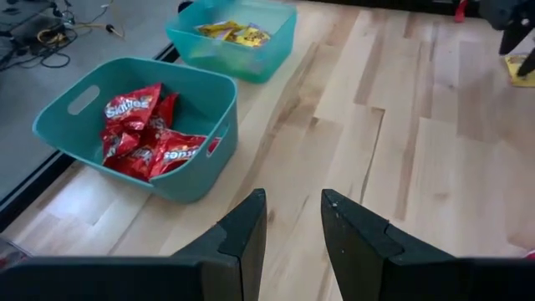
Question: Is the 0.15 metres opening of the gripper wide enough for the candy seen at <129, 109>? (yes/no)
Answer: yes

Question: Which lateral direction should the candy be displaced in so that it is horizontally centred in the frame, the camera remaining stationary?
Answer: right

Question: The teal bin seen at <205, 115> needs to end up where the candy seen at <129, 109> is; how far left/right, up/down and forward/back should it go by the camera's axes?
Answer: left by 0.088 metres, up by 0.004 metres, back by 0.030 metres

